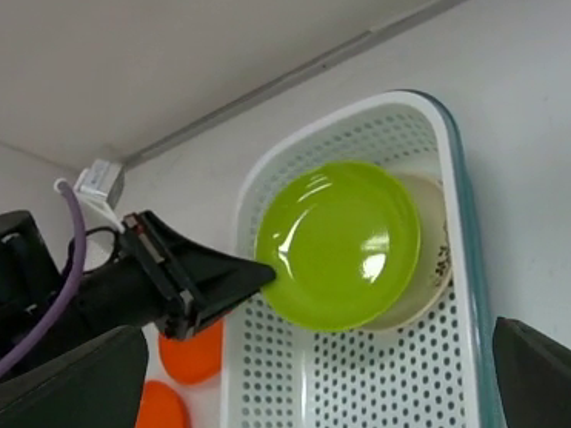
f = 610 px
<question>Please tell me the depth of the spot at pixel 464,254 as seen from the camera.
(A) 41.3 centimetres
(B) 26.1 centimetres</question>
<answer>A</answer>
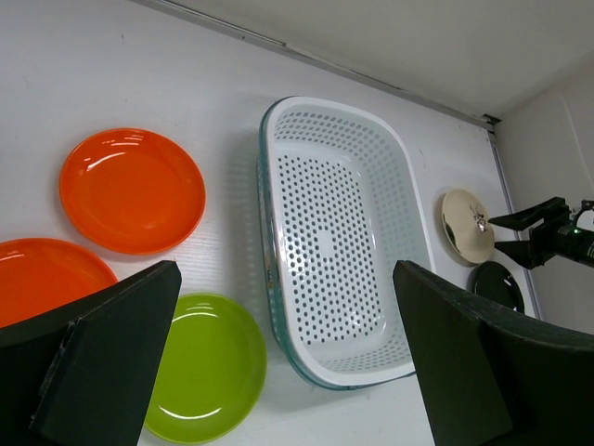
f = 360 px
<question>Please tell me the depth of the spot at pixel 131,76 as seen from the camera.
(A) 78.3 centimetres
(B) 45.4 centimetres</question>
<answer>B</answer>
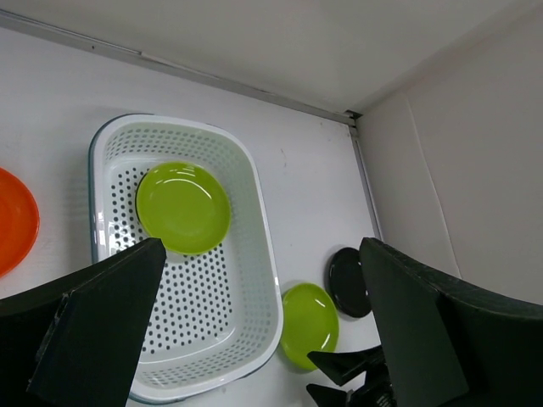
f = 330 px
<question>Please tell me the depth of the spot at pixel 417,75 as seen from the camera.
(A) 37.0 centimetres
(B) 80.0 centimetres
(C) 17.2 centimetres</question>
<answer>B</answer>
